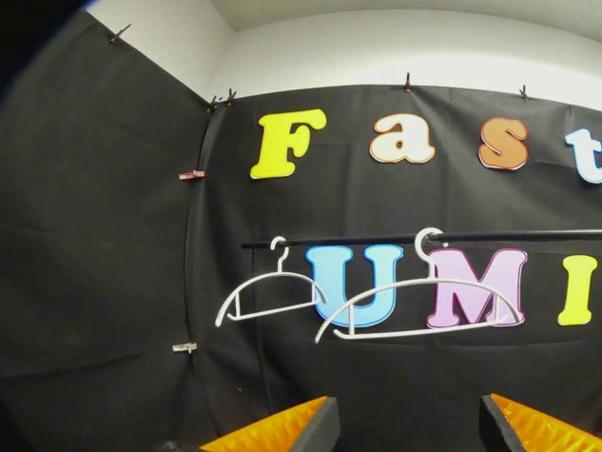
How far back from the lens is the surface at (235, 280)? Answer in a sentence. From where the picture was taken, the surface at (235, 280) is about 118.8 cm away.
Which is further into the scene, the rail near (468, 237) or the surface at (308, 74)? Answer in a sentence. Of the rail near (468, 237) and the surface at (308, 74), the more distant from the viewpoint is the surface at (308, 74).
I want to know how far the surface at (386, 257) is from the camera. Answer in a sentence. From where the picture was taken, the surface at (386, 257) is about 101.5 cm away.
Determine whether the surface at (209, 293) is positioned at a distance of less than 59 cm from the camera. No.
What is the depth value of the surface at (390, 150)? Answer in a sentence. The image puts the surface at (390, 150) at a depth of 110.4 cm.
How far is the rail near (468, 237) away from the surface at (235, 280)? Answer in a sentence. Measured point to point, the rail near (468, 237) and the surface at (235, 280) are 94.9 cm apart.
